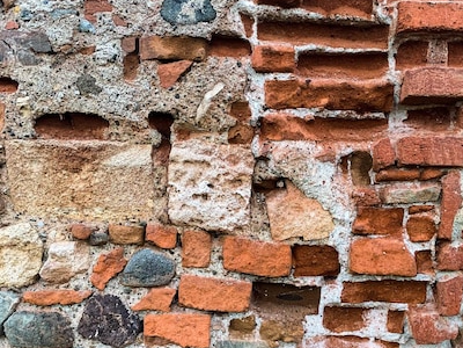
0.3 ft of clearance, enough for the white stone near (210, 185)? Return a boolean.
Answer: False
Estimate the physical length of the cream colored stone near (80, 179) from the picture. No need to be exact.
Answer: That's around 1 ft.
